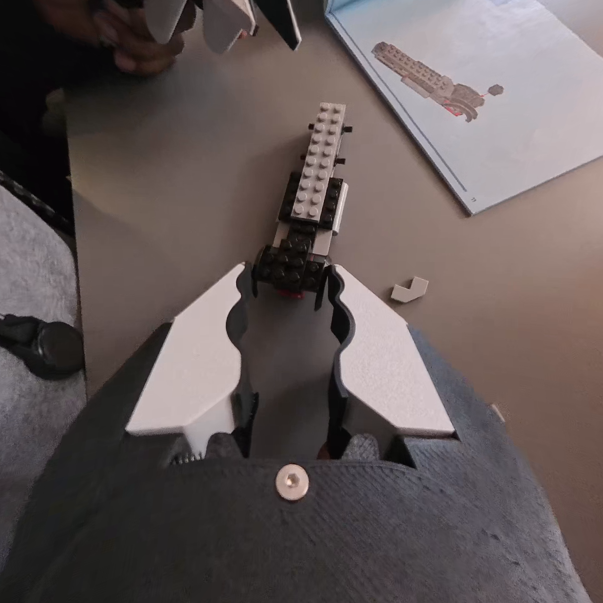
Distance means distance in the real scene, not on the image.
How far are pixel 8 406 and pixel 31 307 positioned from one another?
52mm

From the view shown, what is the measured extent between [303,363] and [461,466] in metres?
0.098

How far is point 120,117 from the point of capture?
20.9 centimetres

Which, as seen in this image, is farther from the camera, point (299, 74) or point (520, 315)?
point (299, 74)

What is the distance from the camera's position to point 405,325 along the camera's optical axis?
0.097m

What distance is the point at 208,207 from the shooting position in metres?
0.182

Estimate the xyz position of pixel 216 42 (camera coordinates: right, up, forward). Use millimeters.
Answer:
(-59, 179, 183)

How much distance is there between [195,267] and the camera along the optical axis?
17.2cm

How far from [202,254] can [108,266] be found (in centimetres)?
6.5

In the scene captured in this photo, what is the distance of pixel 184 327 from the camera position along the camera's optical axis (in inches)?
3.53

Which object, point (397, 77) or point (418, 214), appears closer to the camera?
point (418, 214)

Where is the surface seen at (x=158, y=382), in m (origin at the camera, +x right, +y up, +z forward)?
(-0.038, -0.021, 0.072)

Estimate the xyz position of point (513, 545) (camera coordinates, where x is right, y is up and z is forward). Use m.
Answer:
(0.036, -0.041, 0.050)

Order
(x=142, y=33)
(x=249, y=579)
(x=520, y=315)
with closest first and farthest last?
(x=249, y=579) < (x=520, y=315) < (x=142, y=33)

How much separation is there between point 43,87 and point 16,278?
0.187 m

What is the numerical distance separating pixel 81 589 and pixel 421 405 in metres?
0.070

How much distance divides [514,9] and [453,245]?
0.612 ft

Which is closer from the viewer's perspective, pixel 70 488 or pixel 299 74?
pixel 70 488

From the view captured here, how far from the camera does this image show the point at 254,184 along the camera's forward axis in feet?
0.598

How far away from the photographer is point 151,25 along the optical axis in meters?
0.152

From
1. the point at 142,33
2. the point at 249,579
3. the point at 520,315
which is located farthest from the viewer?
the point at 142,33

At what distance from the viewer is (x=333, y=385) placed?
79 millimetres

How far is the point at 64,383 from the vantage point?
0.488 ft
